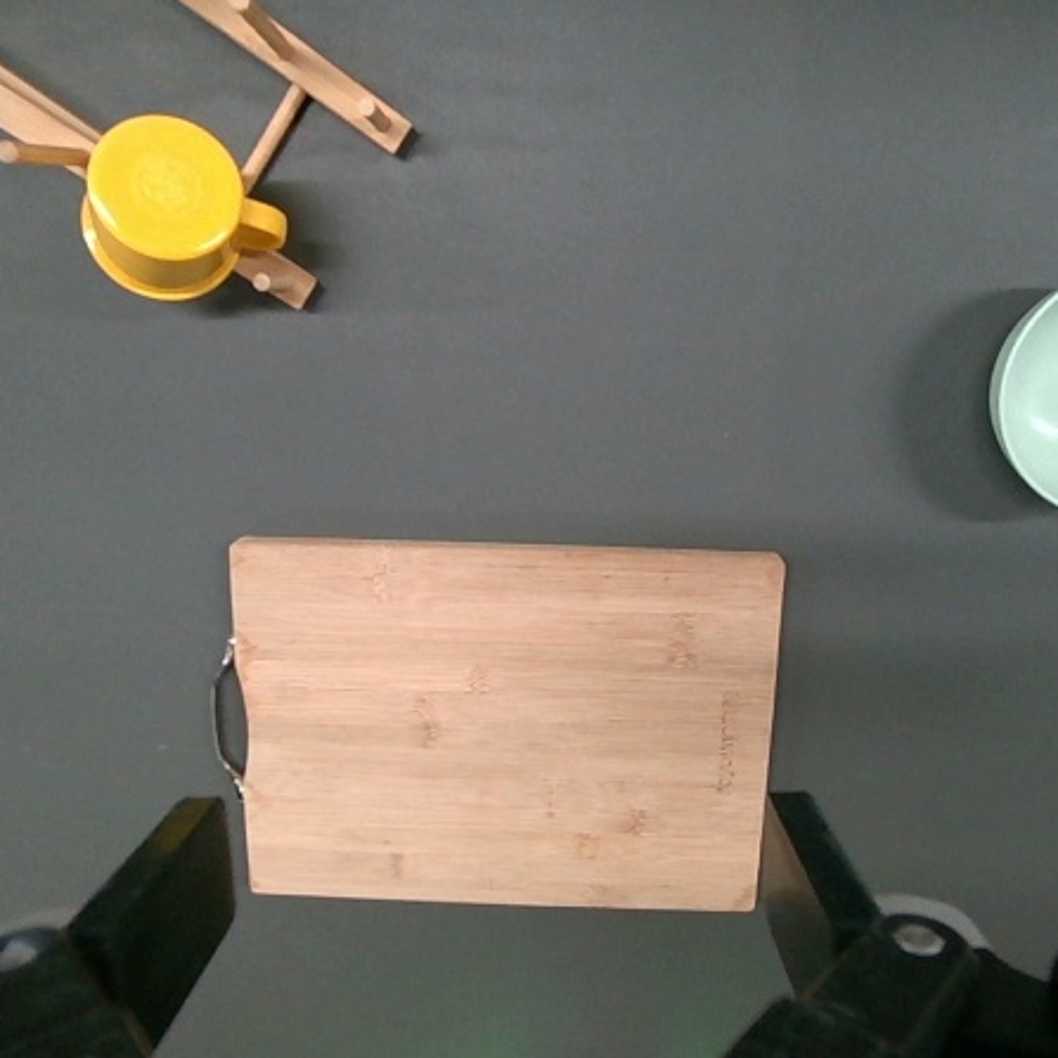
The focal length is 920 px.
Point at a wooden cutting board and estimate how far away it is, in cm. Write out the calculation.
Pixel: (491, 723)
Endpoints: (246, 716), (769, 733)
Apparent size = √((769 − 246)² + (733 − 716)²) = 523 px
True size ≈ 32.4 cm
Depth = focal length × true size ÷ apparent size = 920 × 32.4 ÷ 523 = 57.0 cm
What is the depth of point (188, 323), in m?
0.530
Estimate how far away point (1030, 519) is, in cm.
54.6
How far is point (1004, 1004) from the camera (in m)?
0.100
